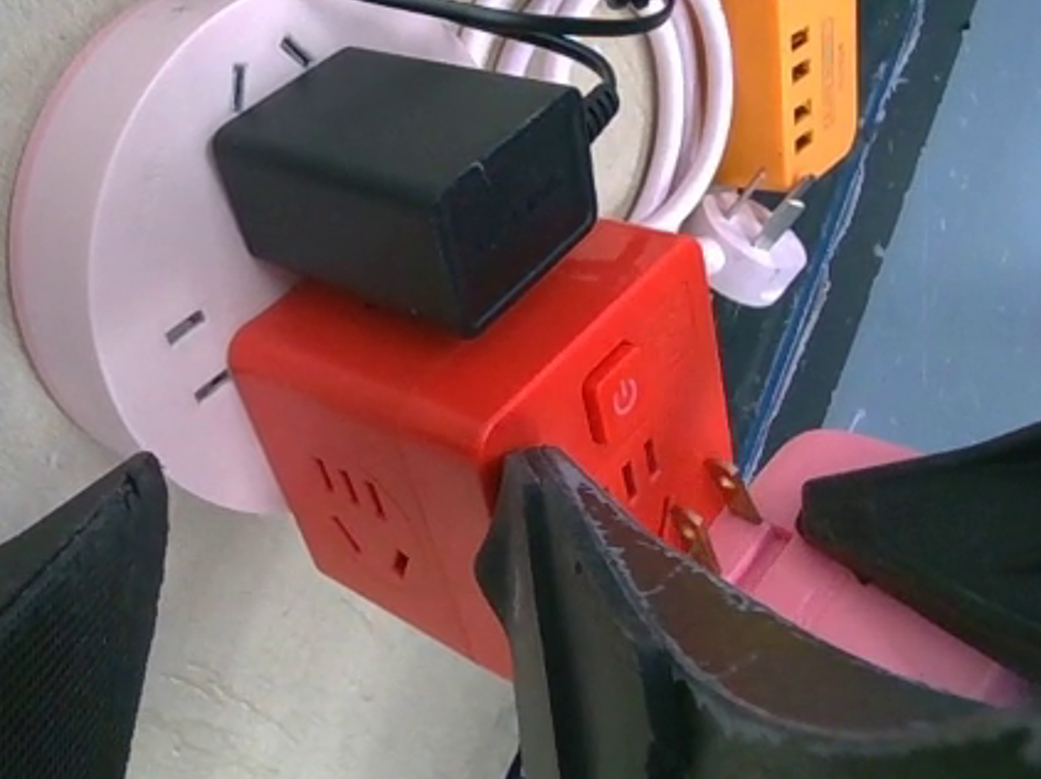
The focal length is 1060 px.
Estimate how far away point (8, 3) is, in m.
0.175
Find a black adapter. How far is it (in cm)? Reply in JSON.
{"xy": [405, 168], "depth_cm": 14.7}
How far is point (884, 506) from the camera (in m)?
0.174
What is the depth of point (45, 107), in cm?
18.1
